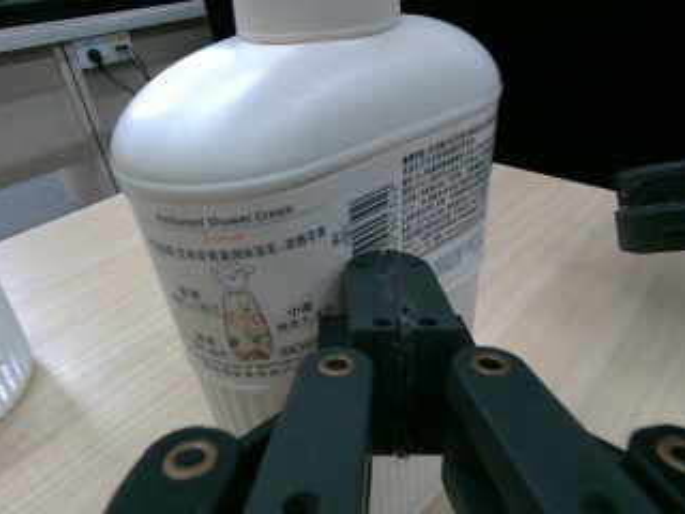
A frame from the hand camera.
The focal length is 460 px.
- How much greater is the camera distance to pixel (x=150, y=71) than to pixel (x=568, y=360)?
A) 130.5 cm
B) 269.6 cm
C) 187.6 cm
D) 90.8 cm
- A)
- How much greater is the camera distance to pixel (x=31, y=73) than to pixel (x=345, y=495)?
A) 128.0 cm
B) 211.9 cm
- A)
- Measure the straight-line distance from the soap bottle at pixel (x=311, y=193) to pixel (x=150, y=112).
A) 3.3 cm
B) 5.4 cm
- A)
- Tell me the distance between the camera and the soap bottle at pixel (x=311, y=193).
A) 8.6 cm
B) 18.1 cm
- A)
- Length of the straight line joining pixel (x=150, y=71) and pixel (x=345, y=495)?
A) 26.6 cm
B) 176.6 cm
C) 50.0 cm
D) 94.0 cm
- B)
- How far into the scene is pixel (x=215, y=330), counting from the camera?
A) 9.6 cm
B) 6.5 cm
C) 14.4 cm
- A)
